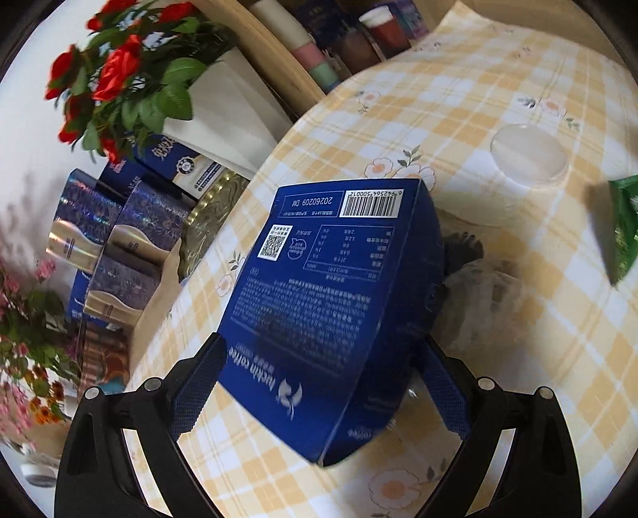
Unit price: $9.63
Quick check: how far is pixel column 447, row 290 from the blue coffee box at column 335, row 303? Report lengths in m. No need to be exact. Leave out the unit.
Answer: 0.07
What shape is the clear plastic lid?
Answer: Round
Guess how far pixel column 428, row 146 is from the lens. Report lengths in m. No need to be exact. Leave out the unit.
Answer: 0.18
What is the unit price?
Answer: $9.63
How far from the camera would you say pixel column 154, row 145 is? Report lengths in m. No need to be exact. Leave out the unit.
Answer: 0.40
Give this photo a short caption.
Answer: Gripper at a blue box on a checked tablecloth
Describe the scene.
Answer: A black gripper reaches toward a dark blue box on a table with a yellow and white checked floral cloth. Clear plastic items lie beside the box, and a shiny green packet sits at the edge of the view. Red roses in a white planter, more packages and other flowers are along the far side.
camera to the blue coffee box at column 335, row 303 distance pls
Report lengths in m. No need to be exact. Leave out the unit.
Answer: 0.11
